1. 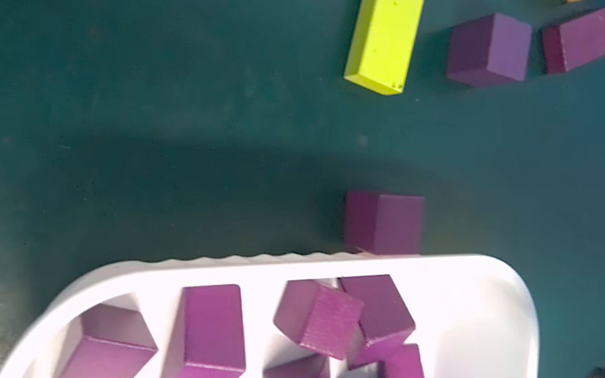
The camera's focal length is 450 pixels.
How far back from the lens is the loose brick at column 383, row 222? 234 millimetres.
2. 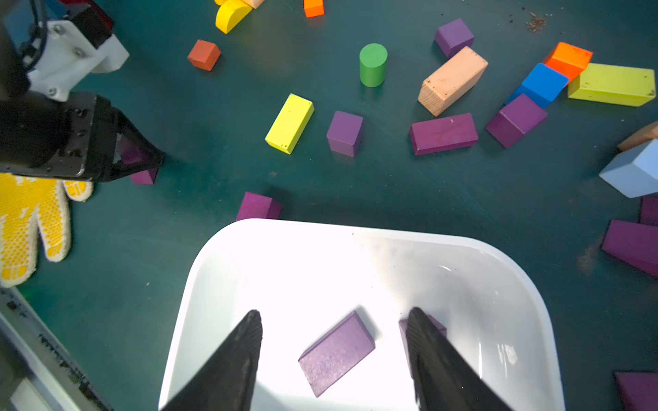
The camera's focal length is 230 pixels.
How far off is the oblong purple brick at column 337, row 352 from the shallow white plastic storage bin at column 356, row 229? 106 millimetres.
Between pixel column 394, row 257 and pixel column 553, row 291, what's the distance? 136 millimetres.
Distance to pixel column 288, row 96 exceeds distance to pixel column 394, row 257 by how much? 73 millimetres.
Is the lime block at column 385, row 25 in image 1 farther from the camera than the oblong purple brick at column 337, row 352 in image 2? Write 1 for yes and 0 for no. 1
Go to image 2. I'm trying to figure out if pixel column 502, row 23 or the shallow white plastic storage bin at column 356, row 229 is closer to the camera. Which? The shallow white plastic storage bin at column 356, row 229.
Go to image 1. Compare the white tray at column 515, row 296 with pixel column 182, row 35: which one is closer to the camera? Pixel column 182, row 35.
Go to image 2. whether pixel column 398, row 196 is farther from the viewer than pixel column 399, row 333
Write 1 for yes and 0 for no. 1
